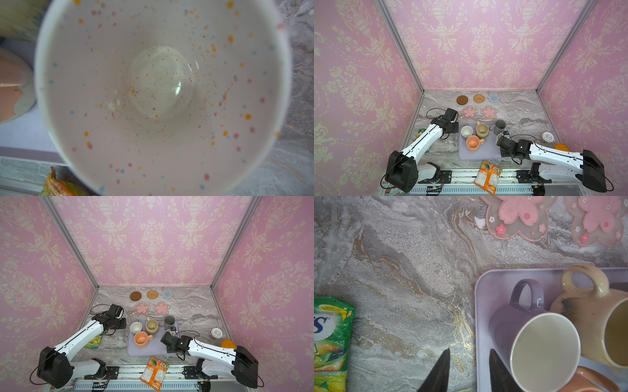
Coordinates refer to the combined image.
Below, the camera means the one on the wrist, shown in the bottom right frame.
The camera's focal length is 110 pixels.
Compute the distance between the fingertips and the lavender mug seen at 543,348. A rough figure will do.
5 in.
